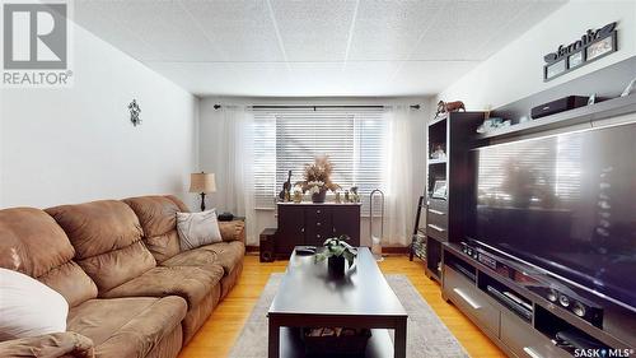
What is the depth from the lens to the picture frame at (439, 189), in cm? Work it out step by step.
Opposite edges: (439, 179), (439, 199)
Actual size across the line of sight ~ 21.0 cm
Size in pixels = 199 - 179 = 20 px
Focal length ~ 310 px
Distance from the camera = focal length * actual size / size in pixels = 310 * 21.0 / 20 = 325.5 cm
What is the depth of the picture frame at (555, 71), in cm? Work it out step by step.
Opposite edges: (544, 74), (566, 64)
Actual size across the line of sight ~ 17.4 cm
Size in pixels = sqrt((566 - 544)**2 + (74 - 64)**2) = 24 px
Distance from the camera = focal length * actual size / size in pixels = 310 * 17.4 / 24 = 224.8 cm
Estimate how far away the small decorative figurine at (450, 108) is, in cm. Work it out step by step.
Opposite edges: (435, 114), (465, 107)
Actual size across the line of sight ~ 33.5 cm
Size in pixels = sqrt((465 - 435)**2 + (114 - 107)**2) = 31 px
Distance from the camera = focal length * actual size / size in pixels = 310 * 33.5 / 31 = 335.0 cm
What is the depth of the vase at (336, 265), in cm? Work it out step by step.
Opposite edges: (336, 255), (336, 277)
Actual size across the line of sight ~ 16.7 cm
Size in pixels = 277 - 255 = 22 px
Distance from the camera = focal length * actual size / size in pixels = 310 * 16.7 / 22 = 235.3 cm
